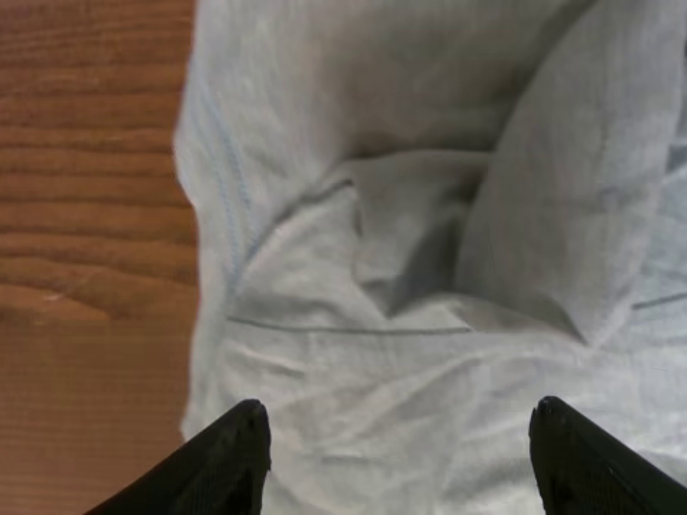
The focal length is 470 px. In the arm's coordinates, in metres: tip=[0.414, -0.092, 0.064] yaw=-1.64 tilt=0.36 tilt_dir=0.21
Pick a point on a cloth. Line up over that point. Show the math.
Cloth: at (518, 188)
Spot straight below the gripper: (417, 333)
Gap right in the picture ≈ 0.033 m
Gap up in the picture ≈ 0.051 m
Picture right, in the arm's axes = (cos(yaw), sin(yaw)) = (cos(-1.64), sin(-1.64)) = (-0.069, -0.998)
Picture up, in the arm's axes = (-sin(yaw), cos(yaw)) = (0.998, -0.069)
Move = gap right · picture right + gap up · picture up = 0.033 · (-0.069, -0.998) + 0.051 · (0.998, -0.069) = (0.049, -0.036) m
Goal = tip + move = (0.414, -0.092) + (0.049, -0.036) = (0.463, -0.128) m
Length of the move = √(0.049² + (-0.036)²) = 0.061 m
Lined up before the move (within 0.02 m)? 0.061 ≥ 0.02, so no
